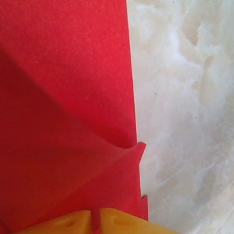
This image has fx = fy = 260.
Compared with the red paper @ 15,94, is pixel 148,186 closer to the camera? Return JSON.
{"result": false}
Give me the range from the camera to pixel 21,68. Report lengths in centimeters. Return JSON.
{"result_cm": 5.9}
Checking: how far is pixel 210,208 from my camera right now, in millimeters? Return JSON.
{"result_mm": 180}
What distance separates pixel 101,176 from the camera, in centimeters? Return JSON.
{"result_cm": 8.8}
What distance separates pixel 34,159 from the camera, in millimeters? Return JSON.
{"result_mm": 68}
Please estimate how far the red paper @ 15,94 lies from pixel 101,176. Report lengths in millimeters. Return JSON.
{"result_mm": 42}
